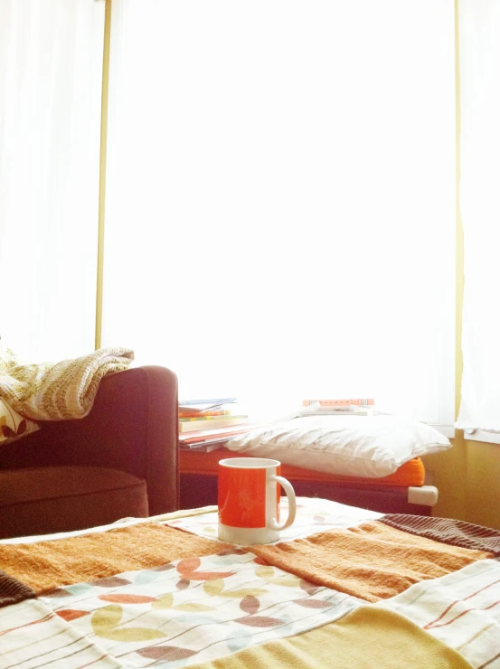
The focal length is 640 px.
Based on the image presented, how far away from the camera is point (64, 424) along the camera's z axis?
171 centimetres

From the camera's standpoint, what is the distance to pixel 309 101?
251 centimetres

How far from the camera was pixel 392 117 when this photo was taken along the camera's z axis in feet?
7.64

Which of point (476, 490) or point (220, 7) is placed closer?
point (476, 490)

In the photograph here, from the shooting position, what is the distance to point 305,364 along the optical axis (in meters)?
2.41

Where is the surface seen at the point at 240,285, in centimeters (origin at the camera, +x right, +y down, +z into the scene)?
(-4, -20, 259)

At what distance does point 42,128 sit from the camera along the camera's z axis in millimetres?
2865

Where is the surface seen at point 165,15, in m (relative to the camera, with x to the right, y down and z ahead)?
(-0.39, -1.45, 2.91)

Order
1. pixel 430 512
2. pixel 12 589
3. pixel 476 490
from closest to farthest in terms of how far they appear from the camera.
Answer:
pixel 12 589, pixel 430 512, pixel 476 490

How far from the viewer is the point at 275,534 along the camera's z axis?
0.79 m

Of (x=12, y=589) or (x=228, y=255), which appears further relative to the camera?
(x=228, y=255)

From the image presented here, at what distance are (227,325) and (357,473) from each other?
3.49 ft

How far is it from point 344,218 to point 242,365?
69cm

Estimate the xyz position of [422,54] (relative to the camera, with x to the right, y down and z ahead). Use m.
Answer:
(0.61, -0.99, 2.27)

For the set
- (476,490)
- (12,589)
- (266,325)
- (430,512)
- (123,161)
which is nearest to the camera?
(12,589)

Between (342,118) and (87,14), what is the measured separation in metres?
1.46

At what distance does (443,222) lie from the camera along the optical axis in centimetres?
220

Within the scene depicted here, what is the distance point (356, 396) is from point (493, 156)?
92cm

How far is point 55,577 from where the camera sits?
2.15 feet

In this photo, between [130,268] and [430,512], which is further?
[130,268]

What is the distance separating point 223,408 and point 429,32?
1.51 meters

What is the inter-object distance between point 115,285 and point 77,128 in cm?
77

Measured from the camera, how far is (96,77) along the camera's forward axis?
10.1ft
